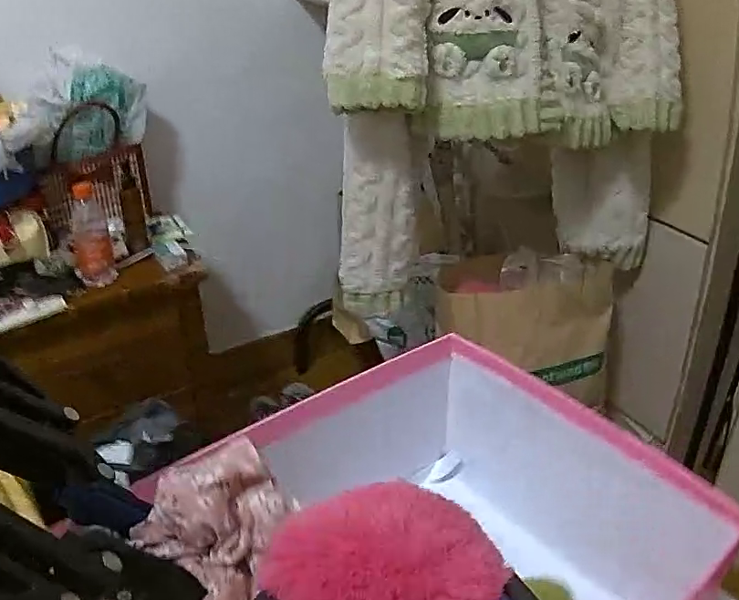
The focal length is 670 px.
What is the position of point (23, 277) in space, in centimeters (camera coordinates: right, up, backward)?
(-60.0, 6.2, -108.2)

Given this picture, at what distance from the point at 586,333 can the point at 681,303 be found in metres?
0.21

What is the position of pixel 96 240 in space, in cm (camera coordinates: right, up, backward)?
(-45.9, 11.5, -109.0)

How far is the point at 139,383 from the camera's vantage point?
1135 millimetres

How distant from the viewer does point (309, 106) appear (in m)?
1.52

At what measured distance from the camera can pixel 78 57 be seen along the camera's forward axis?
3.909 ft

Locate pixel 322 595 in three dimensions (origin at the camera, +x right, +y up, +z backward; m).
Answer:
(-0.009, -0.055, -0.118)

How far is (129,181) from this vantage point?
1.17 meters

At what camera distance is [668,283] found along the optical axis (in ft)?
4.00

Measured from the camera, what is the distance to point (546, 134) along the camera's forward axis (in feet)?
3.28

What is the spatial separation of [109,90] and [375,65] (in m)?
0.60

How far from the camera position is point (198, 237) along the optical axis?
59.36 inches

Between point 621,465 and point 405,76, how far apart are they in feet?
2.18

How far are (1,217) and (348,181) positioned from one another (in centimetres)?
61.6

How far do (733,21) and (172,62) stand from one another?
1.05 metres

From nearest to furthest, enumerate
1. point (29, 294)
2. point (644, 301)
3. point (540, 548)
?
point (540, 548) → point (29, 294) → point (644, 301)

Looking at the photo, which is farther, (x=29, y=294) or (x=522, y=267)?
(x=522, y=267)

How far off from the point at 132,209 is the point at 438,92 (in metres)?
0.57

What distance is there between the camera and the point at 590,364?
1198mm

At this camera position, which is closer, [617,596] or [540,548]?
[617,596]

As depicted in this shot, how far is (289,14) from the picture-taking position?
1.40m

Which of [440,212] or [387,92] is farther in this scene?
[440,212]

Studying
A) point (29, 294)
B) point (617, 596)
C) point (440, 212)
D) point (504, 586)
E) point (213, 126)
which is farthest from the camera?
point (440, 212)
